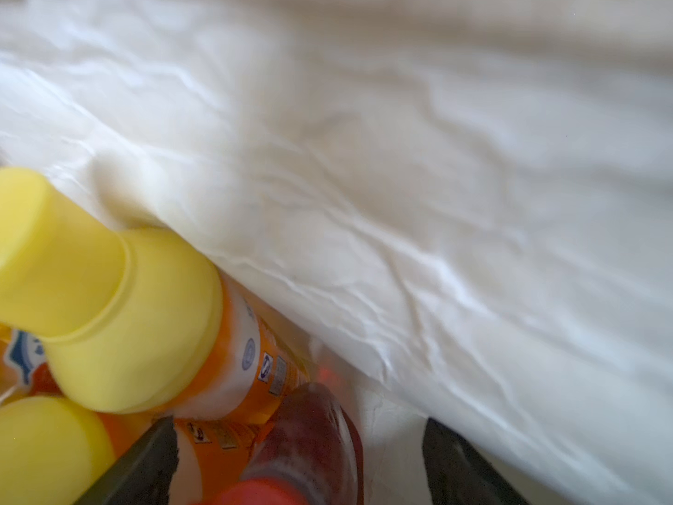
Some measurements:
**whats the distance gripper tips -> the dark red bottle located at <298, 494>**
Roughly 1.8 cm

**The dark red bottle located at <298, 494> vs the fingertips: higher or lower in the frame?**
Lower

